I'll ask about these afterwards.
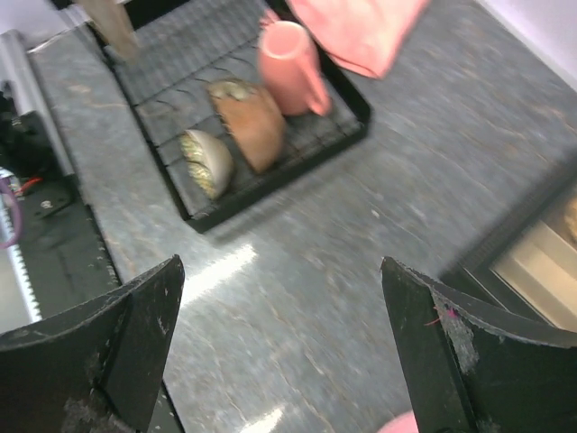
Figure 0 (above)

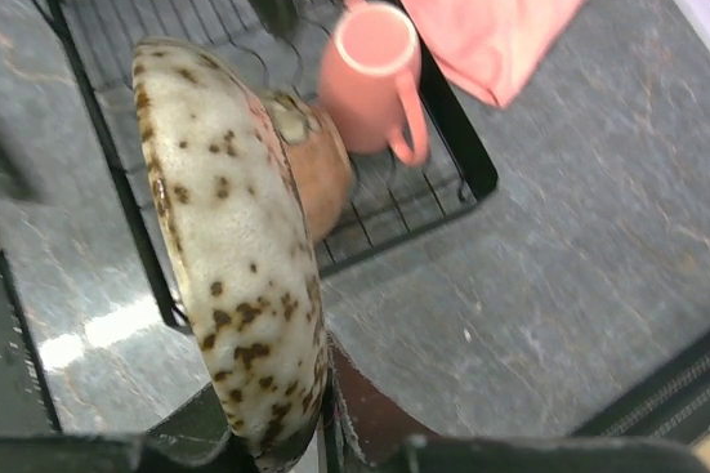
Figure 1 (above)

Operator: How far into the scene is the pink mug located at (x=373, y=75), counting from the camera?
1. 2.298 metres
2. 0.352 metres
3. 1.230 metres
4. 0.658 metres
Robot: 2
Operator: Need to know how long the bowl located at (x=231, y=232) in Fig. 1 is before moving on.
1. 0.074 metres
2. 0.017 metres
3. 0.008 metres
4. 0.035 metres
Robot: 1
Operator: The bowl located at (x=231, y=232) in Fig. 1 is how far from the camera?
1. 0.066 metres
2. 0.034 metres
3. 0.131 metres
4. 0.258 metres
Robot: 1
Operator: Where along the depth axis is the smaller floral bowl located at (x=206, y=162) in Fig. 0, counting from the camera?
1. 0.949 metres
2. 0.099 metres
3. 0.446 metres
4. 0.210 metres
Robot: 3
